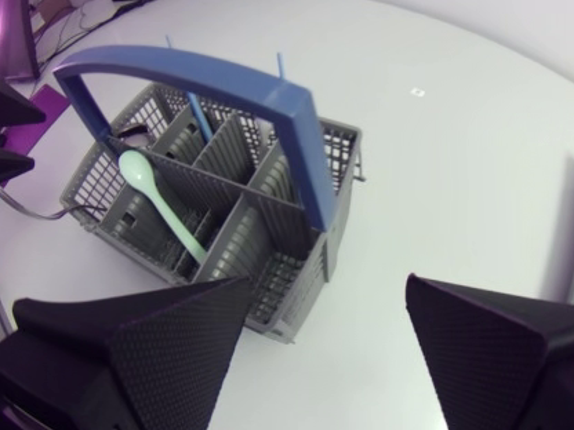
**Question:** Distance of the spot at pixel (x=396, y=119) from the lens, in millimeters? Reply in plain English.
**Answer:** The spot at pixel (x=396, y=119) is at a depth of 365 millimeters.

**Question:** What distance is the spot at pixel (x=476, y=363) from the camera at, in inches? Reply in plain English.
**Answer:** Along the camera's viewing axis, the spot at pixel (x=476, y=363) is 2.4 inches out.

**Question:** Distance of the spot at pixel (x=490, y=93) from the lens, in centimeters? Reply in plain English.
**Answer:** The spot at pixel (x=490, y=93) has a depth from the camera of 37.4 centimeters.

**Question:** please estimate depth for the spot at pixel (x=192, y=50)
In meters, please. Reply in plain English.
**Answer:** Seen from the camera, the spot at pixel (x=192, y=50) lies at a depth of 0.508 meters.

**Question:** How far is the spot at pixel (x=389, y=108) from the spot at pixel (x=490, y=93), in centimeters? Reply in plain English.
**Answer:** The spot at pixel (x=389, y=108) and the spot at pixel (x=490, y=93) sit about 17.6 centimeters from each other.

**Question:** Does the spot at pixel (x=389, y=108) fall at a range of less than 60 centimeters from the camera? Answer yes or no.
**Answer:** Yes.

